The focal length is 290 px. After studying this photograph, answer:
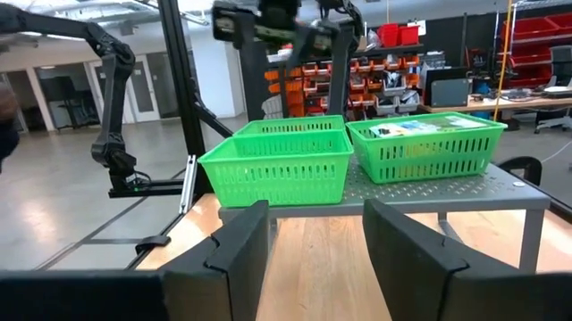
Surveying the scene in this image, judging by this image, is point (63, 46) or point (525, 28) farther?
point (63, 46)

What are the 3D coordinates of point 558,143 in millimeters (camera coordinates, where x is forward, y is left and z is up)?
(3101, -2961, 203)

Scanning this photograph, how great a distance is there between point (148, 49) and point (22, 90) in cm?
223.9

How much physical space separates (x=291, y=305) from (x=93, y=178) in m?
4.127

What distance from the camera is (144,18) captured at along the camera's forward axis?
447.1 centimetres

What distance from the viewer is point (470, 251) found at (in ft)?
0.211

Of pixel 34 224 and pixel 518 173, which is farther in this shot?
pixel 34 224

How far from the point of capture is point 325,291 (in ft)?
1.270

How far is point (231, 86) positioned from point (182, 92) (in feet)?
13.950

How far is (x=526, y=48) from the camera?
3.523m

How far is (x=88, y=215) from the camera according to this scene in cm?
261.7

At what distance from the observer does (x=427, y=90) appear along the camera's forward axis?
6.743ft

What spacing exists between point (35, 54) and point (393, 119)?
20.360ft

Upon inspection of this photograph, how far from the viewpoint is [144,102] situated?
4889mm

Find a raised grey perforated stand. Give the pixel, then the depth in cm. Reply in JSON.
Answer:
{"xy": [429, 191], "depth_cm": 29.9}

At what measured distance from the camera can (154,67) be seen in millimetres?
4707

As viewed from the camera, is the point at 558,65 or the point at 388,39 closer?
the point at 388,39

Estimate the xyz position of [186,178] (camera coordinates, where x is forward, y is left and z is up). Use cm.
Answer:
(70.9, 25.0, -4.2)
